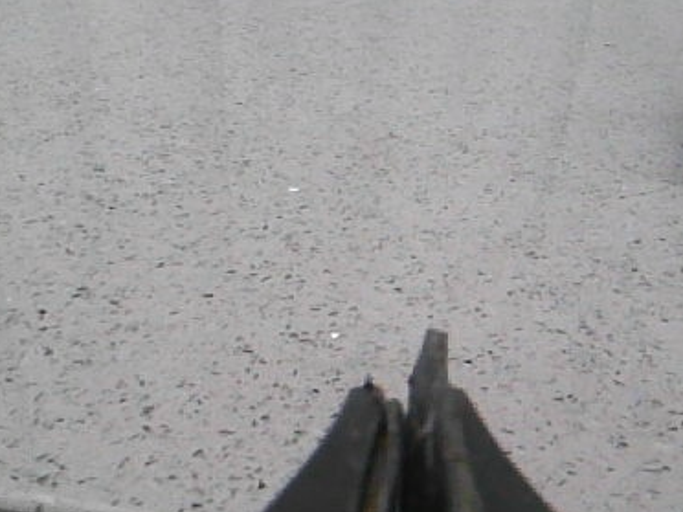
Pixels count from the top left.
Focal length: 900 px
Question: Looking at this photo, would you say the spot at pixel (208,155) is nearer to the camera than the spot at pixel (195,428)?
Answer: No.

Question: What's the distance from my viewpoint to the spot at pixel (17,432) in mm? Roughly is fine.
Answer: 209 mm.

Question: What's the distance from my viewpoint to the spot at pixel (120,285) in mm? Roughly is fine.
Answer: 260 mm.

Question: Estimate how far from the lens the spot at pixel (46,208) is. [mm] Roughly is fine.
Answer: 296 mm.

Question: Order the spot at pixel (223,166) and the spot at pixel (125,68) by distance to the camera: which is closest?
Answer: The spot at pixel (223,166).

